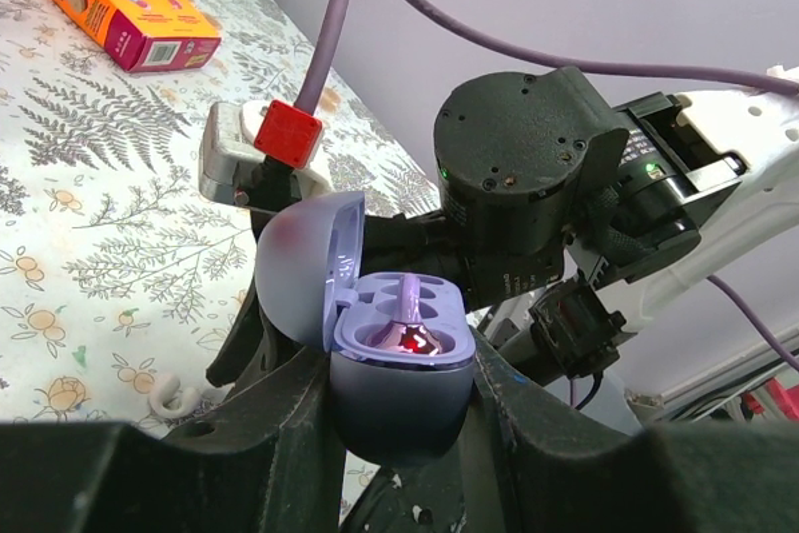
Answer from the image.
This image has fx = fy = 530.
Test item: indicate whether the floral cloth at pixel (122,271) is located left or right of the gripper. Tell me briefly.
The lateral correction needed for the floral cloth at pixel (122,271) is to the left.
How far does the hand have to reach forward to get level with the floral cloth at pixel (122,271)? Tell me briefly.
The approach-axis offset between the TCP and the floral cloth at pixel (122,271) is 125 mm.
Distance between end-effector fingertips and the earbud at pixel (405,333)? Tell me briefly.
The gap from the gripper tips to the earbud at pixel (405,333) is around 52 mm.
